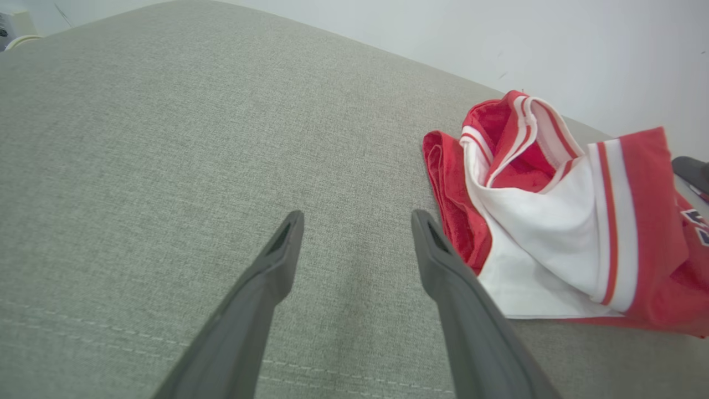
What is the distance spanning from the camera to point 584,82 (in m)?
0.571

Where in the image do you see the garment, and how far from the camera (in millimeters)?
(554, 221), 141 millimeters

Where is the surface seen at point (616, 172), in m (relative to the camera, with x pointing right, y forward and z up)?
(0.144, 0.139, 0.011)

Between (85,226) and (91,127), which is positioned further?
(91,127)

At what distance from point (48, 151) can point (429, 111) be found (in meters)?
0.279

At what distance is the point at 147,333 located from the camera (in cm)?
11.3

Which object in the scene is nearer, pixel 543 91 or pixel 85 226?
pixel 85 226

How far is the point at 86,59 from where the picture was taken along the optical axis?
202mm

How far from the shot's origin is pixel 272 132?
0.191 meters

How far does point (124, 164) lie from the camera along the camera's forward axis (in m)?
0.150

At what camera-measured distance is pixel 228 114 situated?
191 mm

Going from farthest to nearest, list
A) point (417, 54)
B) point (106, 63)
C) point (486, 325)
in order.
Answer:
point (417, 54)
point (106, 63)
point (486, 325)

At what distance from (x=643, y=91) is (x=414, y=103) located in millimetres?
681

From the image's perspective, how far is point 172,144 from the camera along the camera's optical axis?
0.542 feet

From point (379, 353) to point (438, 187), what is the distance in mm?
110

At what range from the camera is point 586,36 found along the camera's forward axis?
51.1cm

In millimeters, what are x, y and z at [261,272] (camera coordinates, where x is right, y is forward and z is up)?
(-25, 75, -22)

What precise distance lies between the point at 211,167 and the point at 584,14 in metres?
0.707
